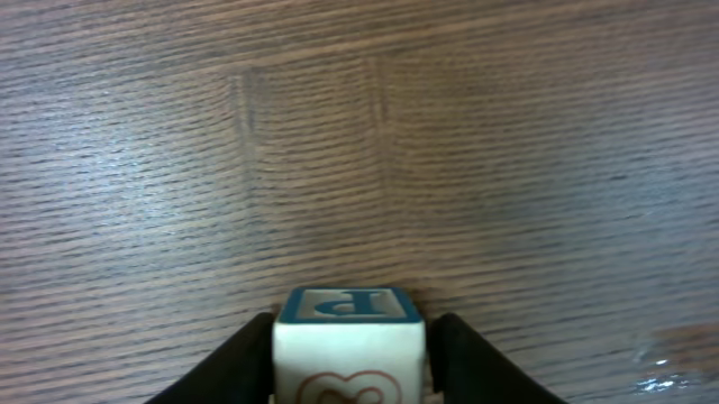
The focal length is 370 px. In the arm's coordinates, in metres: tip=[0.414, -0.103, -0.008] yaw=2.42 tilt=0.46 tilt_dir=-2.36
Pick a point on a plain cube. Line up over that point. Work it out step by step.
Plain cube: at (348, 348)
Spot straight below the gripper: (358, 331)
Gap right in the picture ≈ -0.003 m
Gap up in the picture ≈ 0.005 m (measured in the arm's xy plane; from this camera angle, the point appears below the landing spot)
Picture right, in the arm's axes = (cos(yaw), sin(yaw)) = (cos(2.42), sin(2.42)) = (-0.751, 0.661)
Picture up, in the arm's axes = (-sin(yaw), cos(yaw)) = (-0.661, -0.751)
Move = gap right * picture right + gap up * picture up = -0.003 * (-0.751, 0.661) + 0.005 * (-0.661, -0.751) = (-0.001, -0.006) m
Goal = tip + move = (0.414, -0.103) + (-0.001, -0.006) = (0.413, -0.109) m
Distance to move = sqrt((-0.001)^2 + (-0.006)^2) = 0.006 m
Lined up before the move (within 0.02 m)? 0.006 < 0.02, so yes
